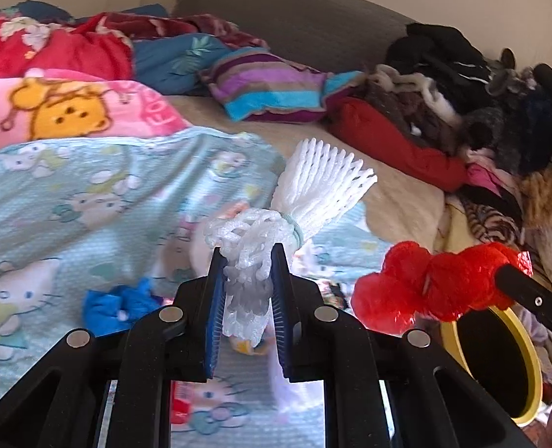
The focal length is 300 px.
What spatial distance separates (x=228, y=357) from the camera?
9.89 inches

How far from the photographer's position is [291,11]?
1.405 metres

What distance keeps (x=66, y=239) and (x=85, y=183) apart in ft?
0.380

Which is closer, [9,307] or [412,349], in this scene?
[412,349]

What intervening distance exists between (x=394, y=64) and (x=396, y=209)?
669mm

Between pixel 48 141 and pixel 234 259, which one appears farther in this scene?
pixel 48 141

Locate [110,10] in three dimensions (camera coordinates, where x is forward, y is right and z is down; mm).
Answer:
(1905, -1469, -1900)

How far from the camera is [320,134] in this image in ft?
2.881

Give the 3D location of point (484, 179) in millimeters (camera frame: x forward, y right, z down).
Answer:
(844, 714, -123)

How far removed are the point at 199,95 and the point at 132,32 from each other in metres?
0.501

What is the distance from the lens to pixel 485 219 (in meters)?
0.810

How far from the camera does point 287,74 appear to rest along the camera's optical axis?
797 millimetres

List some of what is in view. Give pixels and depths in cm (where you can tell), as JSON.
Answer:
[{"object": "yellow-rimmed bin", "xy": [525, 355]}, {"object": "striped pillow", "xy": [270, 85], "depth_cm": 73.5}, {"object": "Hello Kitty blanket", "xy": [0, 217], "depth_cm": 23.8}, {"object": "grey headboard", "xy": [294, 7], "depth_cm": 139.1}, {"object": "white foam fruit net", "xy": [294, 198]}, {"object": "blue scrap", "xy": [120, 306], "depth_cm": 21.8}]

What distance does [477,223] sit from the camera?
833 millimetres

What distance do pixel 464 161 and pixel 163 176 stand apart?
3.150 ft

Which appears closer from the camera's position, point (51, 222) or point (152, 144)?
point (51, 222)

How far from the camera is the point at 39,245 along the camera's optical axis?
24.1 centimetres

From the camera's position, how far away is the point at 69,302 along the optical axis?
0.726 ft
